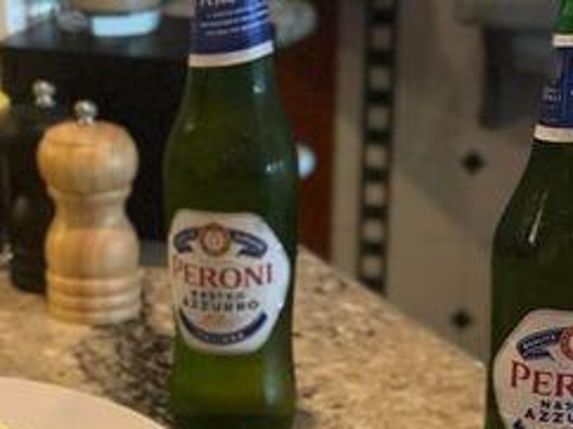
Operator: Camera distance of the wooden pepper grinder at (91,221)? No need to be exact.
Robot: 1.18 m
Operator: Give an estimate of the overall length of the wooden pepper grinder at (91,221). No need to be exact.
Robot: 0.12 m
